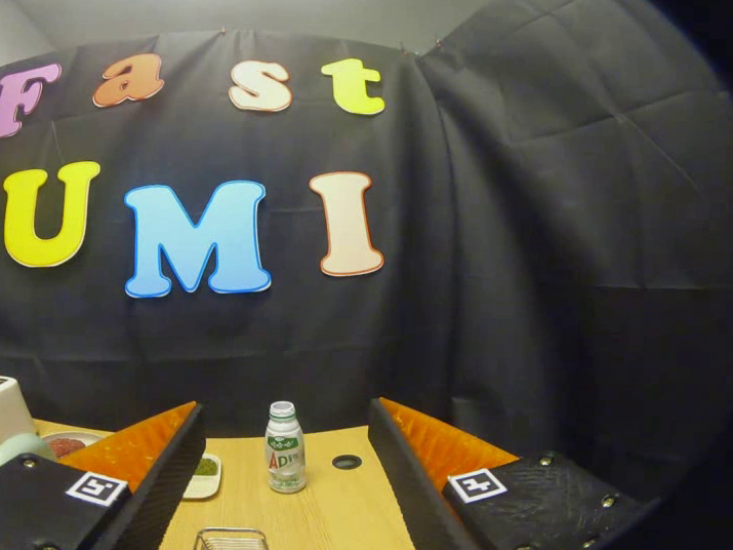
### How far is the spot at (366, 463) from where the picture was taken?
54.2 centimetres.

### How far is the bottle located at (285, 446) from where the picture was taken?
40.7 centimetres.

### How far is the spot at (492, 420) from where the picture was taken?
76.3 centimetres.

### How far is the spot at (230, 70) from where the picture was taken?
72.7 centimetres.

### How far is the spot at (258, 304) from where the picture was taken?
74.6 centimetres.

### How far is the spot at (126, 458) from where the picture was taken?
7.4 centimetres.

